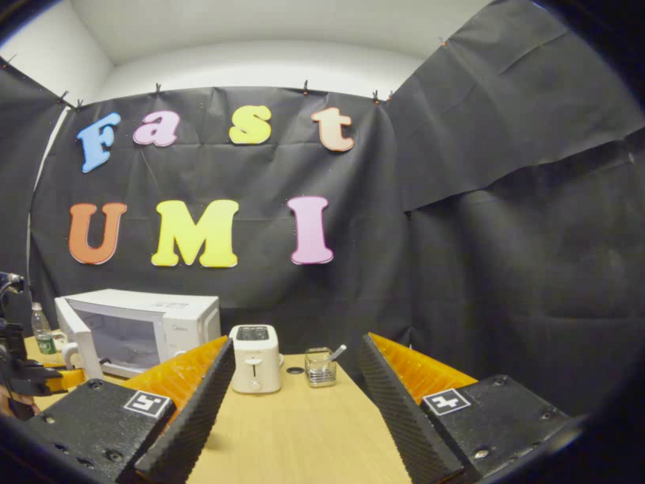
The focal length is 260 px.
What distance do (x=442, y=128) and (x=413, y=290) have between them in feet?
2.60

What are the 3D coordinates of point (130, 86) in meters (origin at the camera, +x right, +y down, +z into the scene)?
(-1.167, -1.145, 0.973)

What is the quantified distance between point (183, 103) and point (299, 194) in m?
0.87

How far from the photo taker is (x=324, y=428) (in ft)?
1.31

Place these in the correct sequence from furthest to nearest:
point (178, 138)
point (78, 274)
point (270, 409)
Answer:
point (178, 138)
point (78, 274)
point (270, 409)

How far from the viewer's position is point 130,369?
448mm

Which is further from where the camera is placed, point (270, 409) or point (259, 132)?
point (259, 132)

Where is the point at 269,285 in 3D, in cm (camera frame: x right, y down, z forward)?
(-21.2, 20.0, 100.6)

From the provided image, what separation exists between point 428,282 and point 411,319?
23.3cm

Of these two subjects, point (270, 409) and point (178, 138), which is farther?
point (178, 138)

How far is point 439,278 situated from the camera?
3.063 feet

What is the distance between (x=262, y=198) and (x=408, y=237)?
68.4 centimetres

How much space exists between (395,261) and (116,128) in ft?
5.34

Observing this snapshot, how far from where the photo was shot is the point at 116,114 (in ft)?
2.93

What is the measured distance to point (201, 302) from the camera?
67.4 centimetres

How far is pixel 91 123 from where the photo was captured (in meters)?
0.83

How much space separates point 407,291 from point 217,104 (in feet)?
4.67

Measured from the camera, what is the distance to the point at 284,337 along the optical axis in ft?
3.27

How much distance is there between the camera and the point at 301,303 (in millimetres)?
1031

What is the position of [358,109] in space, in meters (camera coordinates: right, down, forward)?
(0.227, -0.827, 1.243)

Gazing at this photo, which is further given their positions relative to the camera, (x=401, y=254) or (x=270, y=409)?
(x=401, y=254)

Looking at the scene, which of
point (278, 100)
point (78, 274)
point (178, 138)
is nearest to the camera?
point (78, 274)

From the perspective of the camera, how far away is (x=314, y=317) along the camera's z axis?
3.397 ft
